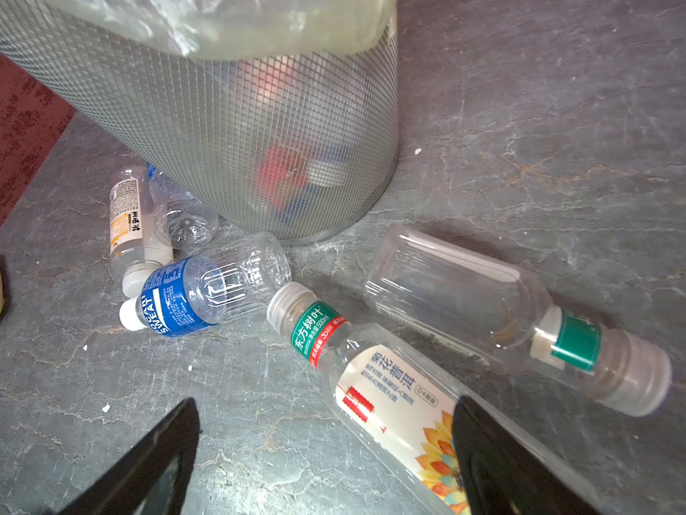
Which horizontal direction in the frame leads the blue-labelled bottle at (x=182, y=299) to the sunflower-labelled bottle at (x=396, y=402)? right
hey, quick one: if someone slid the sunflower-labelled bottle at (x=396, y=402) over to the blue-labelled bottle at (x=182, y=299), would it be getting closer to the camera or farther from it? farther
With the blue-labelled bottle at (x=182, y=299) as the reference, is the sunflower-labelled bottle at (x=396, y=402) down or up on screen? down
